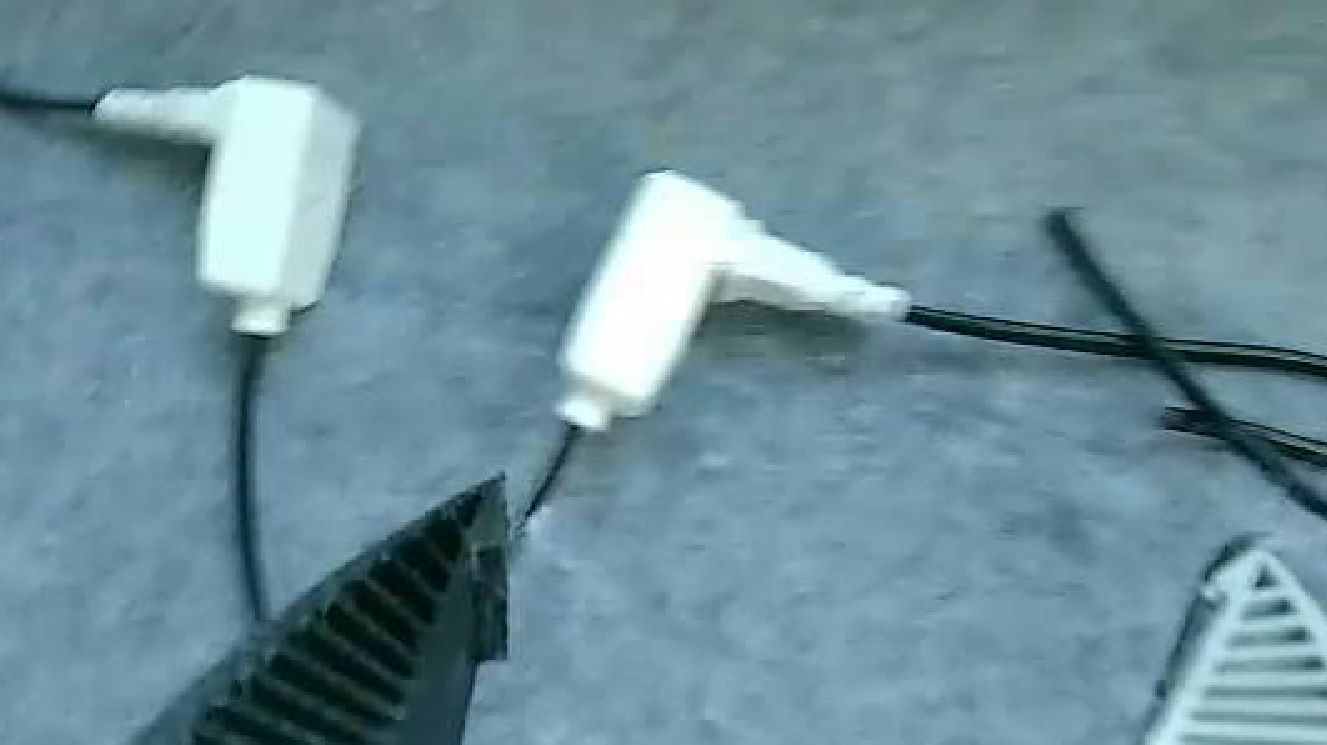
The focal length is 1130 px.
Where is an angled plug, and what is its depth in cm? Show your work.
Location: (278, 136)
Endpoints: (203, 207), (351, 114)
Apparent size = √((351 − 203)² + (207 − 114)²) = 175 px
Physical size ≈ 4.1 cm
Distance = focal length × physical size / apparent size = 1130 × 4.1 / 175 = 26.5 cm
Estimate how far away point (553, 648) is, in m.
0.260
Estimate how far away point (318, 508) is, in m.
0.269
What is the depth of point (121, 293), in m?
0.280
